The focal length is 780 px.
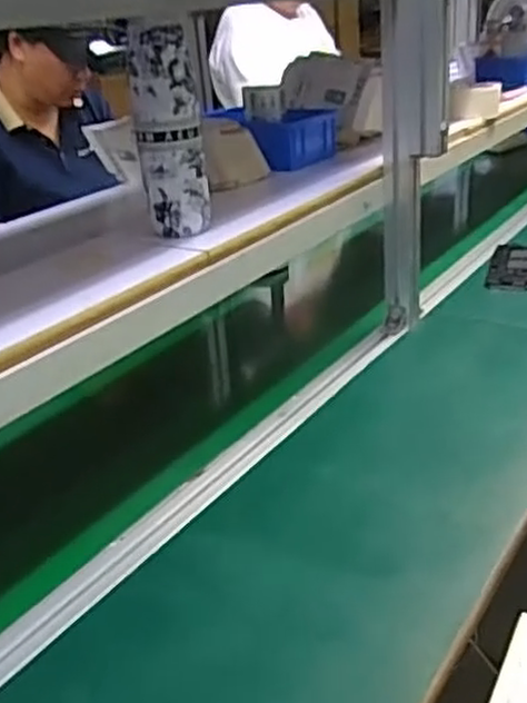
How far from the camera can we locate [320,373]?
1.04 metres

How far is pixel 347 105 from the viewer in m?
1.19

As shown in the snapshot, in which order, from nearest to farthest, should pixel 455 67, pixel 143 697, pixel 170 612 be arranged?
pixel 143 697 → pixel 170 612 → pixel 455 67

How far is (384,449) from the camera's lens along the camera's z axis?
0.81 m

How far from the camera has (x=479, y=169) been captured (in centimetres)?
222.8

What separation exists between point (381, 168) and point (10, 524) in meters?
0.65

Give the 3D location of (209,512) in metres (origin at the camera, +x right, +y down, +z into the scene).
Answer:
(-0.051, 0.153, 0.732)

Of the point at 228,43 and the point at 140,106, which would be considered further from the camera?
the point at 228,43

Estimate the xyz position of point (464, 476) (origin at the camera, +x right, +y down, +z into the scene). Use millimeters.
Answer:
(206, 129, 783)

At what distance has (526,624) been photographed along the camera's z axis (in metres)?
0.63

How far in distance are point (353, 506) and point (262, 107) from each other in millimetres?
641

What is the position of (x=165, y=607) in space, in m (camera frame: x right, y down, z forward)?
(-0.081, 0.212, 0.630)

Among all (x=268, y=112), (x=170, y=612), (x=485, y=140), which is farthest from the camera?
(x=485, y=140)

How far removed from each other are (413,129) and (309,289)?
125.5 centimetres

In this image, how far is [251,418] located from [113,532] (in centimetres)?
23.2

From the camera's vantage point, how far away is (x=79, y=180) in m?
1.62

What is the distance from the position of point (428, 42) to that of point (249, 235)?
1.192ft

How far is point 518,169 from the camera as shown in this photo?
7.634 ft

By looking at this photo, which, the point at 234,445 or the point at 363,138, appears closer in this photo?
the point at 234,445

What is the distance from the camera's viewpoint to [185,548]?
0.69 m

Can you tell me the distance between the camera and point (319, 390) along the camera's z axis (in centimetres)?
97.8

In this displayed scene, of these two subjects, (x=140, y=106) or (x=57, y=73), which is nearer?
(x=140, y=106)

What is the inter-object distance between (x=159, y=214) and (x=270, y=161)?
0.27 m
